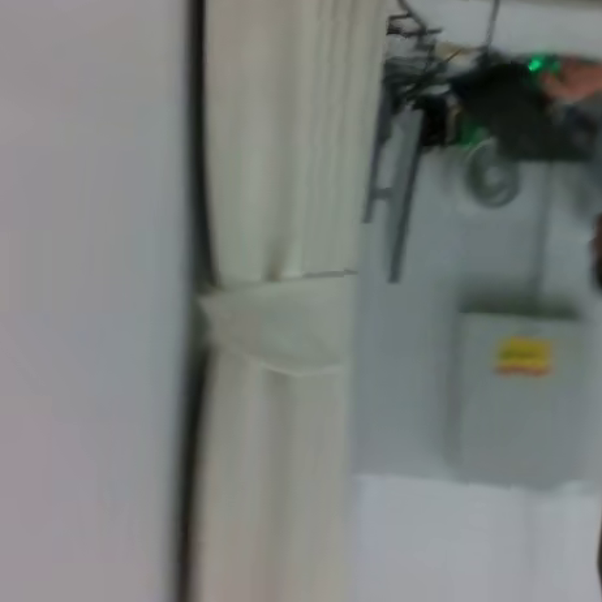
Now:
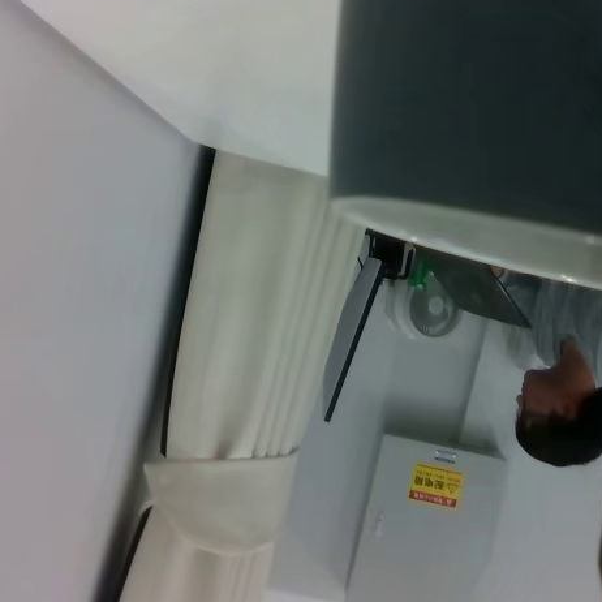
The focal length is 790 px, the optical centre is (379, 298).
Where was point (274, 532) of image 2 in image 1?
[341, 354]
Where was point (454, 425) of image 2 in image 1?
[531, 296]
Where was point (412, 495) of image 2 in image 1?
[500, 370]
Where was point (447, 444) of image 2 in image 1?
[527, 317]
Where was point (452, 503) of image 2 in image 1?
[540, 372]
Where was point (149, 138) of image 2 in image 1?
out of view
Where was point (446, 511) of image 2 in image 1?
[535, 381]
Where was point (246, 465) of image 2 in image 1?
[299, 285]
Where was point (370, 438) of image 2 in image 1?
[449, 320]
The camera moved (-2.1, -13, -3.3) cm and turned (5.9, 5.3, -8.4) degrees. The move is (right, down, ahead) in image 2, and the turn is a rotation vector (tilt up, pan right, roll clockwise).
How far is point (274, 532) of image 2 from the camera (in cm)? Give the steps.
In image 1: (341, 354)
Lens distortion: small
With the camera's turn undone = (341, 354) rotated by (-5.9, -5.3, 8.4) degrees = (252, 426)
Parallax in y = 426 − 532 = -106 px
Pixels from centre = 426 − 298 = 128 px
Depth = (focal length × move down − pixels from centre × move ahead) ÷ parallax = (790 × (-13) − 128 × (-3.3)) ÷ (-106) = (-10270 − (-422.4)) ÷ (-106) = -9847.6 ÷ (-106) = 92.9 cm
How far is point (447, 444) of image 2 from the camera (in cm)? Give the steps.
In image 1: (527, 317)
Lens distortion: small
With the camera's turn undone = (527, 317) rotated by (-5.9, -5.3, 8.4) degrees = (443, 414)
Parallax in y = 414 − 444 = -30 px
Pixels from centre = 414 − 298 = 116 px
Depth = (focal length × move down − pixels from centre × move ahead) ÷ parallax = (790 × (-13) − 116 × (-3.3)) ÷ (-30) = (-10270 − (-382.8)) ÷ (-30) = -9887.2 ÷ (-30) = 329.6 cm
